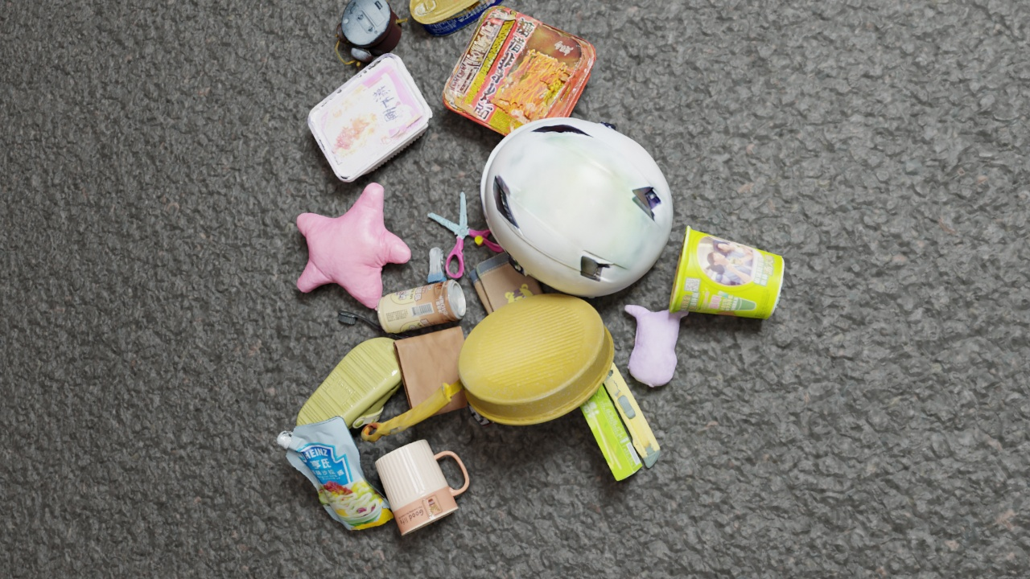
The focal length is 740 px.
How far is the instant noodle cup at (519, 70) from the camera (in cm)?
103.8
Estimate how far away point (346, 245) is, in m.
1.058
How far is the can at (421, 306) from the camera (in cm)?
105.7
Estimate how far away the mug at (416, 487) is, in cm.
102.1
